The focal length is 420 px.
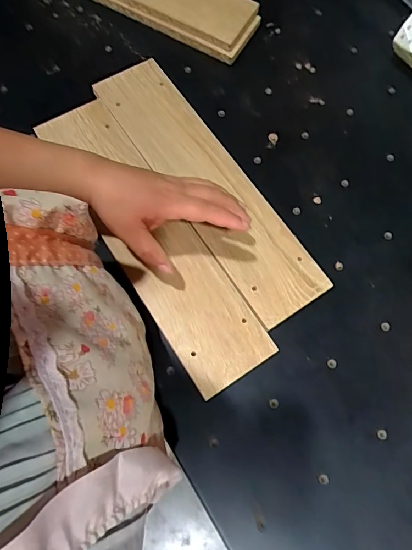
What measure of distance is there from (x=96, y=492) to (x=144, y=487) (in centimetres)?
4.5

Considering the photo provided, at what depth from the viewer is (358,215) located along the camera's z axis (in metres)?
0.51

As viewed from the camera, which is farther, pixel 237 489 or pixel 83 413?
pixel 237 489

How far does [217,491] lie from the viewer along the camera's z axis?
1.336 feet

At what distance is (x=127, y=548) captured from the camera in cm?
26.4

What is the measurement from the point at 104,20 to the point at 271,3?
0.852 ft

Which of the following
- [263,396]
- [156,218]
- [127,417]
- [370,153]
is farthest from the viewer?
[370,153]

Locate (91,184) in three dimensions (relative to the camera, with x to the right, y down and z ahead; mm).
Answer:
(-102, -81, 376)

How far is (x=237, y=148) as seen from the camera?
0.54 meters

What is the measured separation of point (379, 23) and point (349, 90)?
141 millimetres

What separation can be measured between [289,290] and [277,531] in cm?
23.4

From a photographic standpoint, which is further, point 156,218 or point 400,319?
point 400,319

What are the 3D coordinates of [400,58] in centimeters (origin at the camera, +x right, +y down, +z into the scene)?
(26.9, -30.0, 58.2)

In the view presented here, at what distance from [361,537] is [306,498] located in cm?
5.9

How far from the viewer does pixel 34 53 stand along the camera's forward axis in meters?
0.58

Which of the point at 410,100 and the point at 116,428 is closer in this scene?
the point at 116,428

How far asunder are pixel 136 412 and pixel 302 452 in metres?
0.20

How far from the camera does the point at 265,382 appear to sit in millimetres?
432

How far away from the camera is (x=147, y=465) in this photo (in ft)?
0.94

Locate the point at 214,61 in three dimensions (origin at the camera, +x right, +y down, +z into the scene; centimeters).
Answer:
(1.2, -30.2, 59.5)

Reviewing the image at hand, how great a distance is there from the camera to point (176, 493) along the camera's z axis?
46.56 inches

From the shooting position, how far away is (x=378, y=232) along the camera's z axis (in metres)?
0.50

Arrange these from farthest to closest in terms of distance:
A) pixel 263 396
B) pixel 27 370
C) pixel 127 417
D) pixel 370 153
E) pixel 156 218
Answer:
pixel 370 153, pixel 263 396, pixel 156 218, pixel 127 417, pixel 27 370
